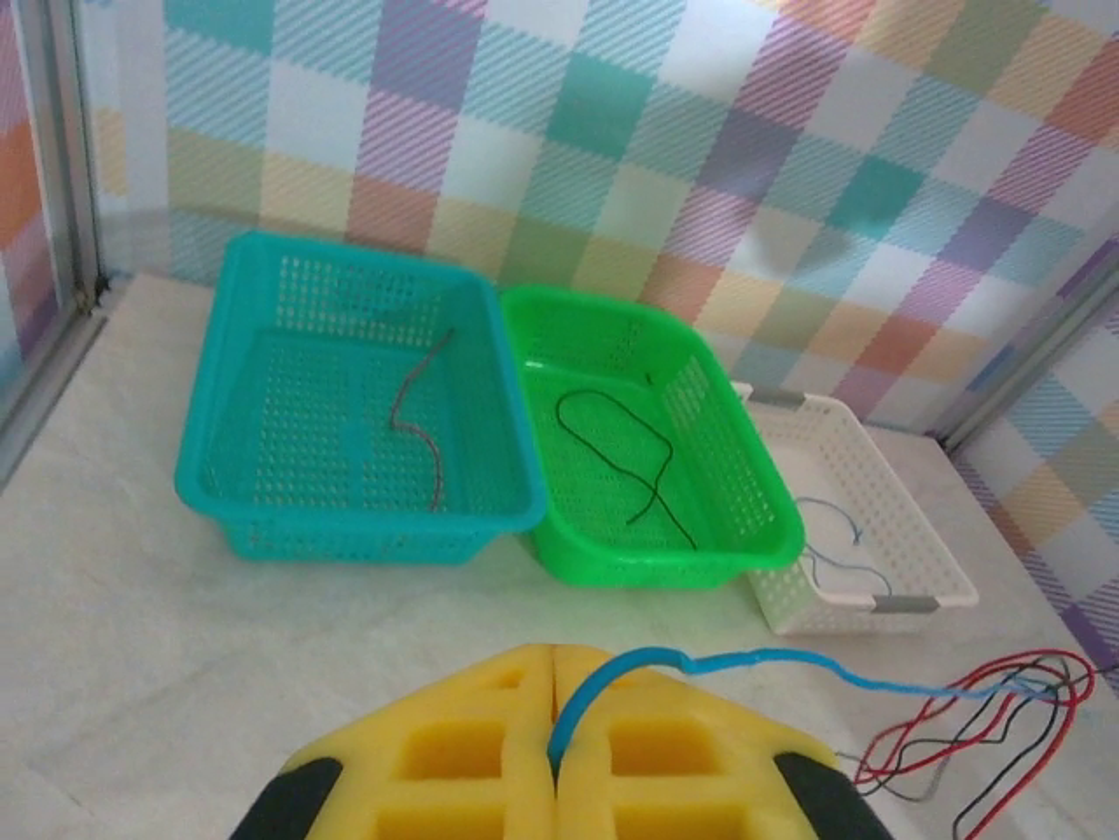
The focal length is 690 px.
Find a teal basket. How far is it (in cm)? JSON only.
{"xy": [298, 455], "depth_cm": 61.5}
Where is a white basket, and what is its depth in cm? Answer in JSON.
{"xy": [826, 455], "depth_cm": 87.1}
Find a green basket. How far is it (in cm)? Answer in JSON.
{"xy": [623, 384], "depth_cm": 86.2}
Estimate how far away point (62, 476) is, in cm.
53.1
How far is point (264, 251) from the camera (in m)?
0.668
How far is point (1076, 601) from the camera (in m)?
0.891
